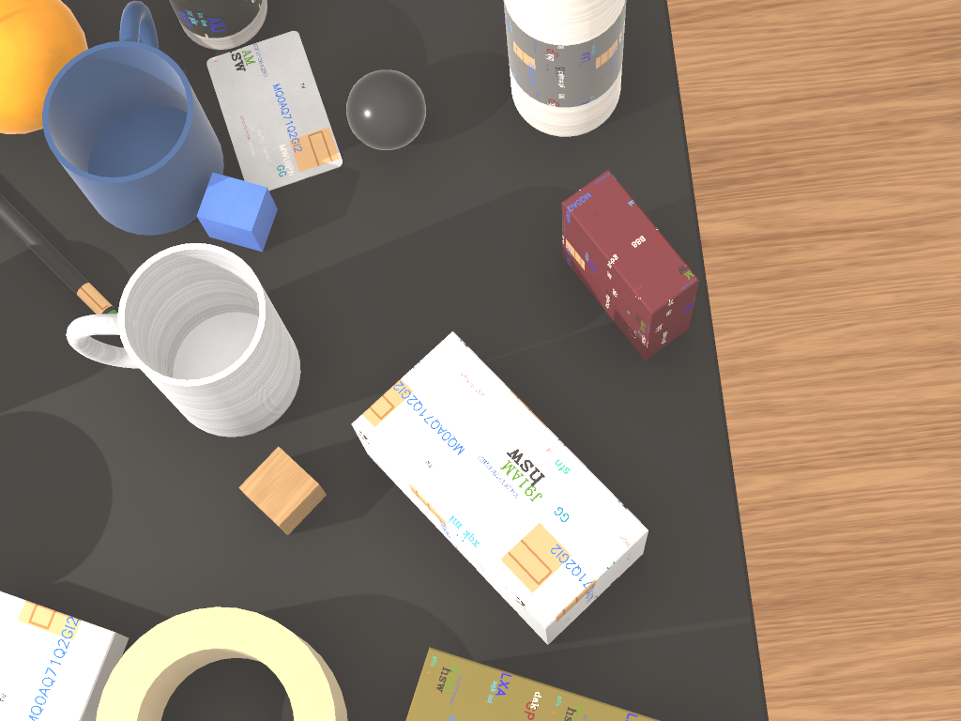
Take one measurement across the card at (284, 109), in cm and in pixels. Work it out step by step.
True size ≈ 5.3 cm
Endpoints: (228, 128), (320, 97)
Size in pixels = √((320 - 228)² + (128 - 97)²) = 97 px
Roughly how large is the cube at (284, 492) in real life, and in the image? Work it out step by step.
True size ≈ 3.6 cm
Endpoints: (258, 467), (308, 514)
Size in pixels = √((308 - 258)² + (514 - 467)²) = 69 px
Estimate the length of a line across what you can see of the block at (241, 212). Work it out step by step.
True size ≈ 4.0 cm
Endpoints: (201, 201), (272, 221)
Size in pixels = √((272 - 201)² + (221 - 201)²) = 74 px
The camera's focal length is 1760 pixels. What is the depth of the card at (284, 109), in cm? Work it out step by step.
Distance from the camera = focal length · true size / size in pixels = 1760 · 5.3 / 97 = 96.2 cm
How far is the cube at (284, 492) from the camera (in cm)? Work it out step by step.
Distance from the camera = focal length · true size / size in pixels = 1760 · 3.6 / 69 = 91.8 cm
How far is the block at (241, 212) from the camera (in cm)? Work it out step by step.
Distance from the camera = focal length · true size / size in pixels = 1760 · 4.0 / 74 = 95.1 cm
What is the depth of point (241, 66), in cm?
97.8
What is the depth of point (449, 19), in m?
0.98
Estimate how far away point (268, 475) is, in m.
0.89
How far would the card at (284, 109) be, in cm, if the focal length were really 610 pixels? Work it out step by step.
Distance from the camera = focal length · true size / size in pixels = 610 · 5.3 / 97 = 33.3 cm
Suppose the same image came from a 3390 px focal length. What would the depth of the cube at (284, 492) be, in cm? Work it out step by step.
Distance from the camera = focal length · true size / size in pixels = 3390 · 3.6 / 69 = 176.9 cm
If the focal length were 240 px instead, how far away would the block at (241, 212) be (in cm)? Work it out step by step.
Distance from the camera = focal length · true size / size in pixels = 240 · 4.0 / 74 = 13.0 cm
